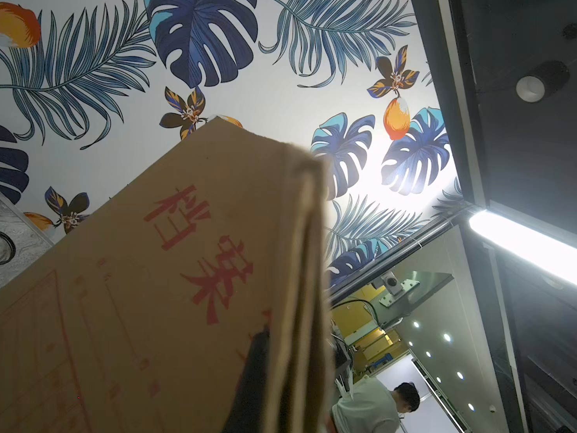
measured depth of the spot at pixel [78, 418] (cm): 11.3
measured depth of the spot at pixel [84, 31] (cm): 45.6
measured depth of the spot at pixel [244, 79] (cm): 55.4
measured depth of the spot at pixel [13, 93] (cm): 46.4
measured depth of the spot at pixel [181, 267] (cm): 13.1
